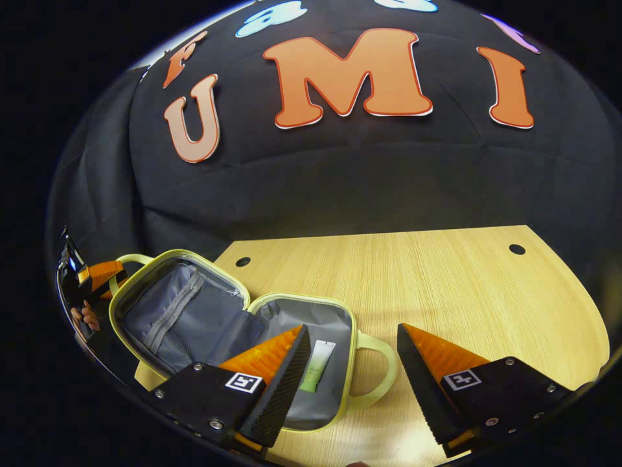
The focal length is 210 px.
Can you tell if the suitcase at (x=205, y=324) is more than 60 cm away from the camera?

no

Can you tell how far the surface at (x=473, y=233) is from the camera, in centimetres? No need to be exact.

approx. 49 cm

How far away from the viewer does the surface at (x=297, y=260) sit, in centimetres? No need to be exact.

approx. 59 cm

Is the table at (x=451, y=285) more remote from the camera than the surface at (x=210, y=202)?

no

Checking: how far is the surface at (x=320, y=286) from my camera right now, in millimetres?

approx. 478 mm

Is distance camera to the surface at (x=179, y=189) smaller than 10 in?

no

